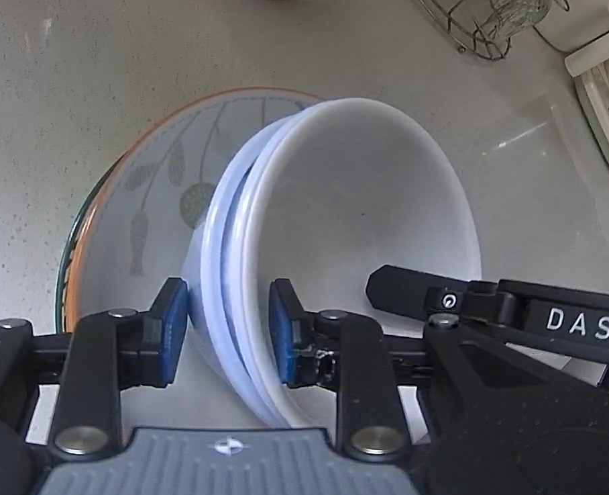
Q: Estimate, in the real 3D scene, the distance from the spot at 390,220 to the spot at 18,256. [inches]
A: 5.9 in
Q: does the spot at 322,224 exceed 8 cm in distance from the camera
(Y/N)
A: Y
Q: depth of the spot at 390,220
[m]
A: 0.200 m
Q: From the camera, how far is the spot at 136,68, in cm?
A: 22.8 cm
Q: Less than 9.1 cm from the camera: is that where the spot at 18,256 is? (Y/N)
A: N
